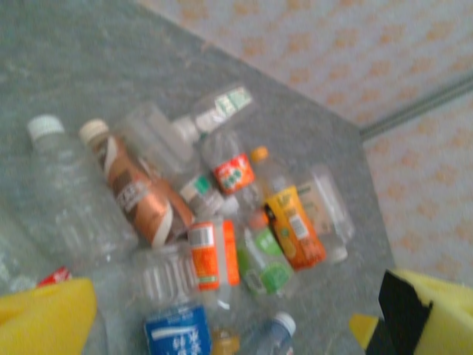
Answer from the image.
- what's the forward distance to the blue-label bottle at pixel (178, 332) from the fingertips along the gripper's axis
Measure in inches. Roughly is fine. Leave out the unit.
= 4
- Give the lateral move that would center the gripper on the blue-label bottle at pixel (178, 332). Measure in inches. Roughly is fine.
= left: 2
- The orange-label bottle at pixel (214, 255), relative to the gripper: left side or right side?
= left
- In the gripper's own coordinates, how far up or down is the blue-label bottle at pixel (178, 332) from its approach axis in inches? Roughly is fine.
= down: 7
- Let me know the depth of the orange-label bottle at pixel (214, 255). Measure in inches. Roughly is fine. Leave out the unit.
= 13
